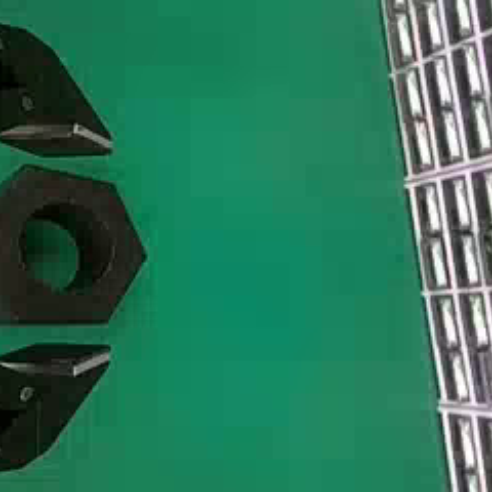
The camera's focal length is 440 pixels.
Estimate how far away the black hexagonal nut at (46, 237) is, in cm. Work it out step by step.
True size ≈ 8.1 cm
Opposite edges: (46, 171), (46, 322)
Apparent size = 322 - 171 = 151 px
Depth = focal length × true size / apparent size = 440 × 8.1 / 151 = 23.6 cm
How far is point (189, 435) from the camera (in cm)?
33.5
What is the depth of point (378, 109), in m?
0.626
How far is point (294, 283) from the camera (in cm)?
44.5
